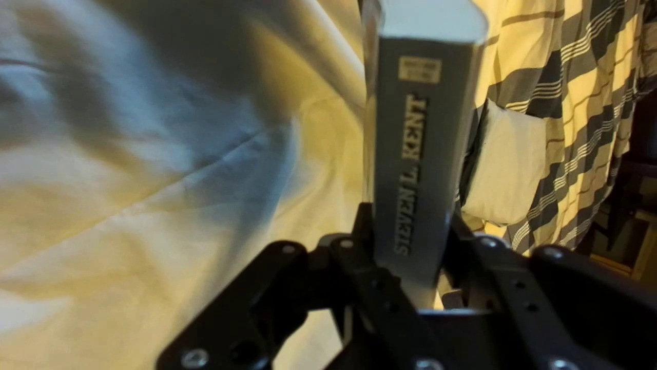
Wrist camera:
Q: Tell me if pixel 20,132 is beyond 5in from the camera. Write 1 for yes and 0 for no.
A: 1
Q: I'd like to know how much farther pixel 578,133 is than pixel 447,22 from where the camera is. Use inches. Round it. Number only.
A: 32
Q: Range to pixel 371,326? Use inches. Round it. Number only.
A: 3
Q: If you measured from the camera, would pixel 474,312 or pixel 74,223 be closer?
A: pixel 474,312
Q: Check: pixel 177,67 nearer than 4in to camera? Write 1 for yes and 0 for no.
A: 0
